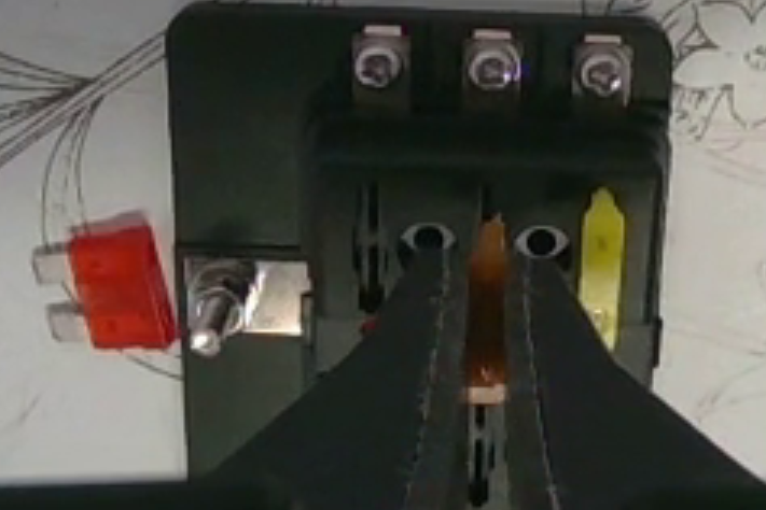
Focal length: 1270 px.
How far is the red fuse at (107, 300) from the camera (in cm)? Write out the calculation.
True span ~ 1.9 cm
Edge pixels: (87, 227), (119, 345)
Apparent span = sqrt((119 - 87)**2 + (345 - 227)**2) = 122 px
Distance from the camera = focal length * true span / apparent span = 1270 * 1.9 / 122 = 19.8 cm
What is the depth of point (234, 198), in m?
0.182
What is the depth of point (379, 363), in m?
0.105
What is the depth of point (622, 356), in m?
0.173
